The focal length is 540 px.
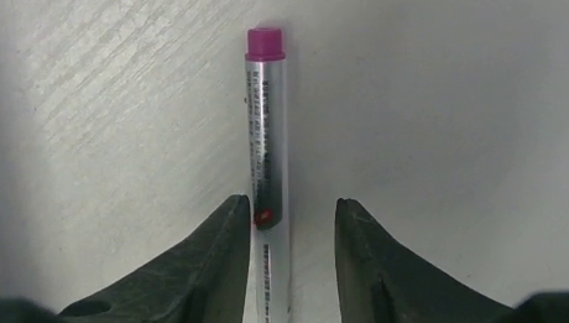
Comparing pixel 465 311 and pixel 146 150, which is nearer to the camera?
pixel 465 311

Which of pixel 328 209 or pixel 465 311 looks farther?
pixel 328 209

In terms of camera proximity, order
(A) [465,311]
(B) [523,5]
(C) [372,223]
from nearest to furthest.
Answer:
(A) [465,311]
(C) [372,223]
(B) [523,5]

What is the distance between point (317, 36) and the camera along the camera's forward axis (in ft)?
0.468

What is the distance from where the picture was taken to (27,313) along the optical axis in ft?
0.112

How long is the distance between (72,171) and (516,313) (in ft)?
0.467

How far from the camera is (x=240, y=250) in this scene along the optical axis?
0.406 ft

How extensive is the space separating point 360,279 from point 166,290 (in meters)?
0.032

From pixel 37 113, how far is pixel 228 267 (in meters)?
0.080

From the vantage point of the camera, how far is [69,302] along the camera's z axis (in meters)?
0.168

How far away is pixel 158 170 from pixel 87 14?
0.152 ft

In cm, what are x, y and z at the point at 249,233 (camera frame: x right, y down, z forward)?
(-0.9, 1.9, 14.1)

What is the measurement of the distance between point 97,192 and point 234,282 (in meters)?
0.065

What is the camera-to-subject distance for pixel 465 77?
0.147 metres

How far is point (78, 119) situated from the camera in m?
0.150

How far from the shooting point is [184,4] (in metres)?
0.140

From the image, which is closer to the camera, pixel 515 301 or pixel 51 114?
pixel 51 114

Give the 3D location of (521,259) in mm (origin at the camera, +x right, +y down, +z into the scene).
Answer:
(74, 30, 166)

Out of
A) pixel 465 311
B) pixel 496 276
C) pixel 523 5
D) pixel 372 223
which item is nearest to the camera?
pixel 465 311

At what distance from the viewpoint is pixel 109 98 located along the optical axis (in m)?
0.148

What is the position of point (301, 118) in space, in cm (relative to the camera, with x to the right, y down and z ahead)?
(0.5, -1.2, 15.0)

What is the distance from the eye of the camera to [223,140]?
152 mm

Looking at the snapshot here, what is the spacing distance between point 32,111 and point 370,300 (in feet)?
0.370
